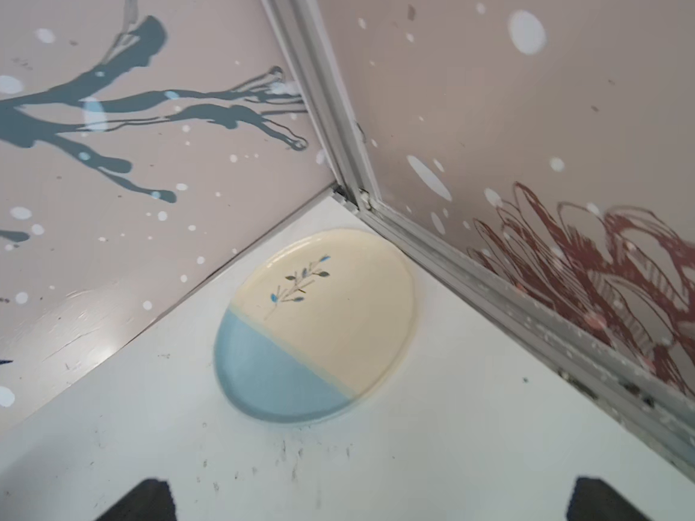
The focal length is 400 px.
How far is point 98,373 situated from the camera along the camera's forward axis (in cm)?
45.7

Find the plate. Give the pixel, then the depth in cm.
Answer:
(316, 320), 39.2 cm

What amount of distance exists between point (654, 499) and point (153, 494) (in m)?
0.278

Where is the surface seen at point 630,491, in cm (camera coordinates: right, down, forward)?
(17.4, 13.2, 23.6)

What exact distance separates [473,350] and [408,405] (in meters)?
0.069

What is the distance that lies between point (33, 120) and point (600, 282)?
0.524 meters

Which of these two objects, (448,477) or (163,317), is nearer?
(448,477)

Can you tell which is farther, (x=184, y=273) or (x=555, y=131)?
(x=184, y=273)

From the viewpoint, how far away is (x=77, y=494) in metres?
0.366

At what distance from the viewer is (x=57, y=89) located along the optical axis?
40.2 centimetres

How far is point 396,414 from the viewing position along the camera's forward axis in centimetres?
31.7

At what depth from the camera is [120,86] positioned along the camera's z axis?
425mm

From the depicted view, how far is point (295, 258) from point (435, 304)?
0.172 meters

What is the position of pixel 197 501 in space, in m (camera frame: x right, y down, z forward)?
(-0.118, 0.179, 0.325)

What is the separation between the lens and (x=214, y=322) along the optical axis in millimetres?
453

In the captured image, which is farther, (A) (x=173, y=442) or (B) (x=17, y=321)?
(B) (x=17, y=321)

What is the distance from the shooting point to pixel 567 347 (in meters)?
0.358

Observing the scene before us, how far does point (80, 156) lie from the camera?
0.431 meters
